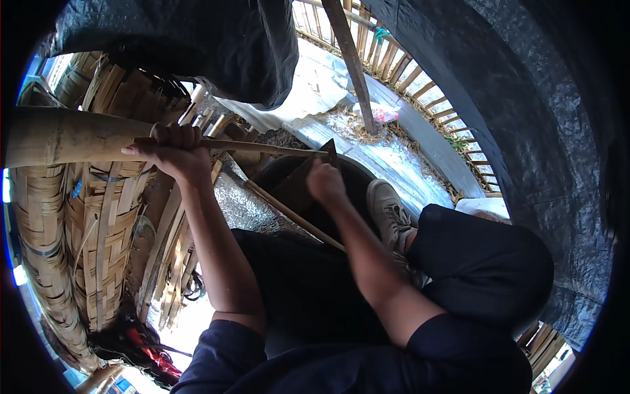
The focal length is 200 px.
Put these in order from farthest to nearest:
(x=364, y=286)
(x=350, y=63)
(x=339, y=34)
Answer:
(x=350, y=63) → (x=339, y=34) → (x=364, y=286)

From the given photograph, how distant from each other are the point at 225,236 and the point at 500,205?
1.077 metres

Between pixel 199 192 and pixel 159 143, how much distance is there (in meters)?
0.097

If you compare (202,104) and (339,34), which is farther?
(202,104)

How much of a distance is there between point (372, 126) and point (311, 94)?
0.374 m

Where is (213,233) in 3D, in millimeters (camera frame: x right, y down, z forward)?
(-153, 64, 277)

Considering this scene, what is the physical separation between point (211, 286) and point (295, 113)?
79.7cm

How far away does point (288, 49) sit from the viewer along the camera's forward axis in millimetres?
569

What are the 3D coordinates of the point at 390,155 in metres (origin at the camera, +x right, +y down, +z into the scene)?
(0.402, -0.188, 0.980)

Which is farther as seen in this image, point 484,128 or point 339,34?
point 339,34

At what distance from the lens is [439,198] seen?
968 millimetres

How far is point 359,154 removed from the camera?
0.930 meters

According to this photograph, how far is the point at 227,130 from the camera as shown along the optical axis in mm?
465

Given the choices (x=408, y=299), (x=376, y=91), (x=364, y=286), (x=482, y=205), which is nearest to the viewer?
(x=408, y=299)

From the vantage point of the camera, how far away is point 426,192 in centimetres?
96.7

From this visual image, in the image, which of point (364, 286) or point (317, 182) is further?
point (317, 182)

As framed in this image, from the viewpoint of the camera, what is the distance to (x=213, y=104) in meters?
1.092

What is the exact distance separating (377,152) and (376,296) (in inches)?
31.53

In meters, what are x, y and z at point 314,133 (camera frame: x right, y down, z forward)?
(0.009, -0.275, 0.926)

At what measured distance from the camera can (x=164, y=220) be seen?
20.00 inches

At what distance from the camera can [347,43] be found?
0.525 metres

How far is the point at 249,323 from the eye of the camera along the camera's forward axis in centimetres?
26.1

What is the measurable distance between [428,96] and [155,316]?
6.319 ft
